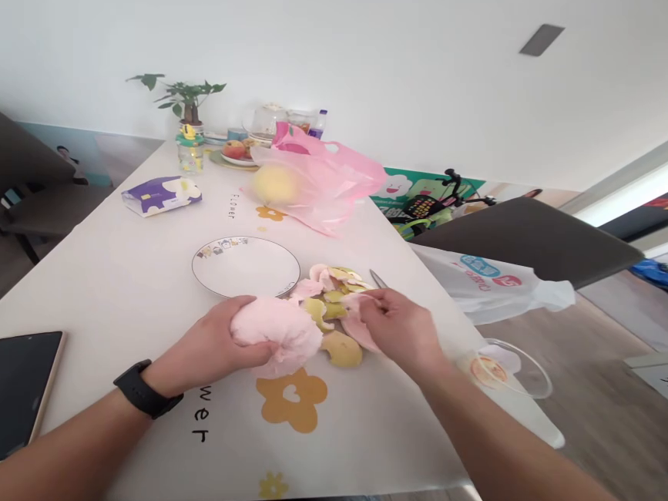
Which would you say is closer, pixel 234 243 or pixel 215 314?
pixel 215 314

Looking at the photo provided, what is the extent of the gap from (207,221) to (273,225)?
7.06 inches

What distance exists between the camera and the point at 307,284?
44.3 cm

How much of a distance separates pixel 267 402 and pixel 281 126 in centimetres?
86.6

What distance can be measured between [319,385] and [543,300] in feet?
2.12

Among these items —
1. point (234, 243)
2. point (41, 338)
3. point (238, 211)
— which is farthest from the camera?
point (238, 211)

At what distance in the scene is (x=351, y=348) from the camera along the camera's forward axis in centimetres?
39.0

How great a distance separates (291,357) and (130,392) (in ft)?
0.56

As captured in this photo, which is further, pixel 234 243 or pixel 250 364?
pixel 234 243

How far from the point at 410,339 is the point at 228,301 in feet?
0.68

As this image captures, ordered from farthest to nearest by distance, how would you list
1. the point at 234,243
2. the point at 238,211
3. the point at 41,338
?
the point at 238,211 > the point at 234,243 > the point at 41,338

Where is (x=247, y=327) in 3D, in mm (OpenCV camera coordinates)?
(-99, 119, 260)

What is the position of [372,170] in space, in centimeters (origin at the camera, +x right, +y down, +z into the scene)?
(7.1, -22.4, 56.5)

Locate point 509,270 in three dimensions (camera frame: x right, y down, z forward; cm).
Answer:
(46.6, 7.6, 86.2)

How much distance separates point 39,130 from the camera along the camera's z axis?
2.819ft

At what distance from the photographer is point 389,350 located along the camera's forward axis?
0.27 meters

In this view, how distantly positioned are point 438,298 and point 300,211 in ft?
1.33

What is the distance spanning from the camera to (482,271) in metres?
0.91

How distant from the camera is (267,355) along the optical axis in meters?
0.24

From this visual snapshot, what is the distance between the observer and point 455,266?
912 mm

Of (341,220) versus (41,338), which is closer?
(41,338)

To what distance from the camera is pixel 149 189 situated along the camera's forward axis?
0.49 metres

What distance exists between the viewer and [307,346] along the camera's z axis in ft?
0.94
